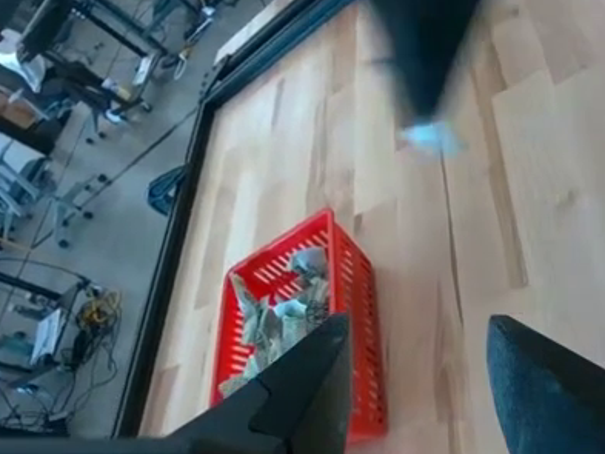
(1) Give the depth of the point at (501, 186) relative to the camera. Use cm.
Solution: about 30.4 centimetres
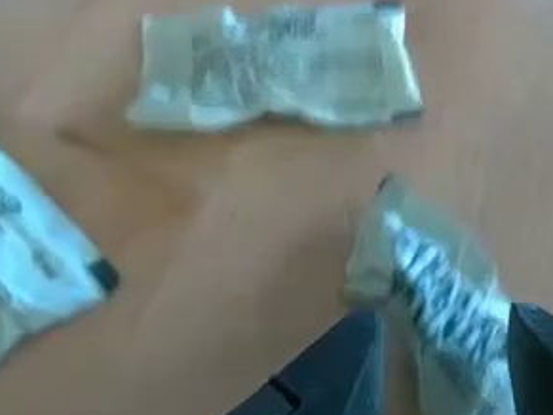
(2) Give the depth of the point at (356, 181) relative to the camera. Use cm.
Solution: about 12.9 centimetres
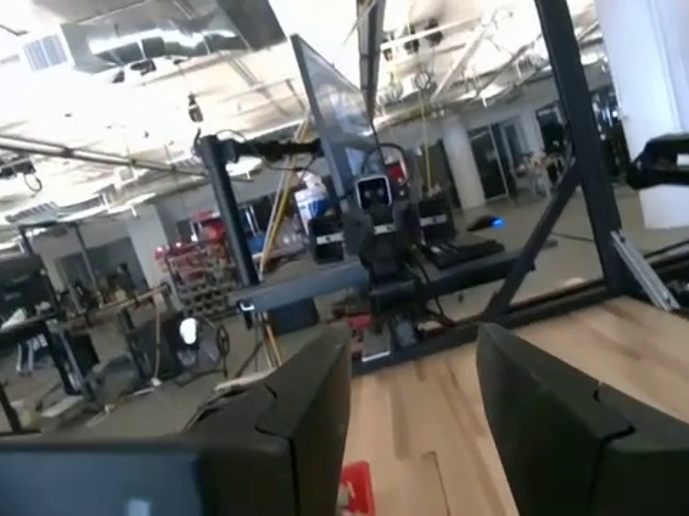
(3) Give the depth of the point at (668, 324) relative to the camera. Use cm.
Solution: about 57.5 centimetres
